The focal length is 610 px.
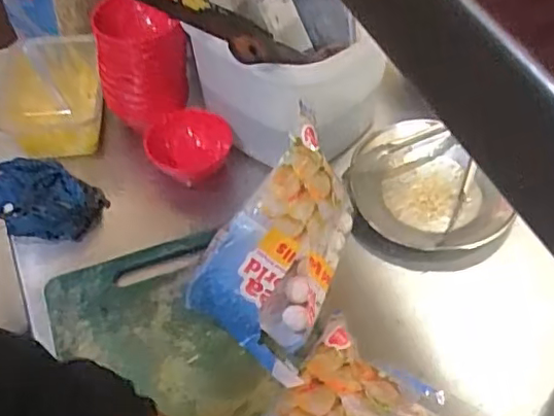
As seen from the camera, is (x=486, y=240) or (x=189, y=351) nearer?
(x=189, y=351)

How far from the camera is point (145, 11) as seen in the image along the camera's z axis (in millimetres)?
736

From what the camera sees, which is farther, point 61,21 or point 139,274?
point 61,21

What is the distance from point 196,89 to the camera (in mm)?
766

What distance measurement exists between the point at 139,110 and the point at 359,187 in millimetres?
285

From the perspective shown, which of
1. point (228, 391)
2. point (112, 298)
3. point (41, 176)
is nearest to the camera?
point (228, 391)

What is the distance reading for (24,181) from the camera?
747 mm

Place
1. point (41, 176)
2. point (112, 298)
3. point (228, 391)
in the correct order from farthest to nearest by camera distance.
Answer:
point (41, 176)
point (112, 298)
point (228, 391)

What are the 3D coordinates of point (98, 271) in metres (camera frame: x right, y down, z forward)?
(-0.192, 0.069, 0.673)

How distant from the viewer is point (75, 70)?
86.5cm

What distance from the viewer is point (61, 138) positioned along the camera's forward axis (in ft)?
2.480

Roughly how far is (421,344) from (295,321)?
0.451ft

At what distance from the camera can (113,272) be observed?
67.8 cm

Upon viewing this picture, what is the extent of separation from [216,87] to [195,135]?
0.076 metres

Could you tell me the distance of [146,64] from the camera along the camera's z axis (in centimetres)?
72.3

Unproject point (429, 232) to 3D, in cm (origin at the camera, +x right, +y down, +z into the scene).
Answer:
(17.8, 2.8, 70.5)

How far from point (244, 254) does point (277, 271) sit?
0.122ft

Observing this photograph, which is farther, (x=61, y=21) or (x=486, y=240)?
(x=61, y=21)

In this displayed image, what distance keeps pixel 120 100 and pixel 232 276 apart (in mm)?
284

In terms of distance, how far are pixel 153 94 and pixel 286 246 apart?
0.863 feet

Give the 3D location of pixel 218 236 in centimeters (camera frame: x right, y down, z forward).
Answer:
(-5.8, 2.9, 61.7)

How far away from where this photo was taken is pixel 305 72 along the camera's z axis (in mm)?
629

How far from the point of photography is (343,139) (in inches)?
30.43
